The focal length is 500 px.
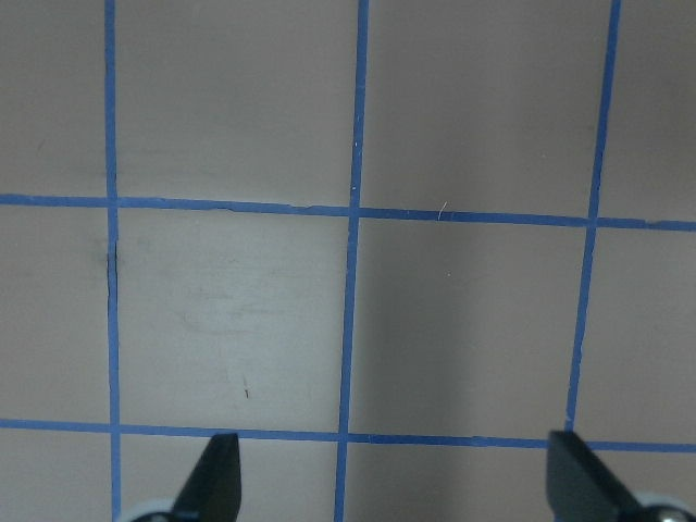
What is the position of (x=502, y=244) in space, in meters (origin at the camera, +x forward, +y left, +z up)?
(0.509, -0.152, 0.016)

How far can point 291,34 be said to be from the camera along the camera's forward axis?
479mm

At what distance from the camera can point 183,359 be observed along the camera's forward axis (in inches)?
20.48

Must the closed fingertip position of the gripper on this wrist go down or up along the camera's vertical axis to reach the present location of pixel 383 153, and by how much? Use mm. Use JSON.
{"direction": "up", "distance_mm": 163}

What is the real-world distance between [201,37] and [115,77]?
92 millimetres

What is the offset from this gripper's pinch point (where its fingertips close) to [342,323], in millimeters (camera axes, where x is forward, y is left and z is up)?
(357, 23, -7)

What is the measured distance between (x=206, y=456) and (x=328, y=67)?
16.75 inches

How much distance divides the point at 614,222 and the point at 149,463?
1.789 feet

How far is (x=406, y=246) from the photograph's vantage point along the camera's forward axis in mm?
508

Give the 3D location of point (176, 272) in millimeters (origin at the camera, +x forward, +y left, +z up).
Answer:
(508, 178, -12)

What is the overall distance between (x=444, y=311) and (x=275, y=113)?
260 millimetres

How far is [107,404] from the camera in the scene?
526mm

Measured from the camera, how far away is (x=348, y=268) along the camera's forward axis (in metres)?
0.510

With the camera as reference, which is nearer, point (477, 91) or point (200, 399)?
point (477, 91)

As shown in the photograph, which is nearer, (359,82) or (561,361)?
(359,82)

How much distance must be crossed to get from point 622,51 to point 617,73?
0.068 ft

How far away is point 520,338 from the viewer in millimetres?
522

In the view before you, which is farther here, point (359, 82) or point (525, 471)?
point (525, 471)

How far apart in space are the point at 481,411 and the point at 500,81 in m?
0.337

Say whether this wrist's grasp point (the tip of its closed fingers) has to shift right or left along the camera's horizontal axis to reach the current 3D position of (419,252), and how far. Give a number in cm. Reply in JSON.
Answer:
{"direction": "right", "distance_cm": 5.5}

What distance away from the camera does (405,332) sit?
0.519 meters

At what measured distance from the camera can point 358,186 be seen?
0.499 meters

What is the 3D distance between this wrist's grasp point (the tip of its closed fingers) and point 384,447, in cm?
40.2

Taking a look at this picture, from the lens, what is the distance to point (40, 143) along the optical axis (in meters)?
0.490

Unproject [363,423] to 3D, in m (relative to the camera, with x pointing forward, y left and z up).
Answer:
(0.532, -0.012, -0.173)
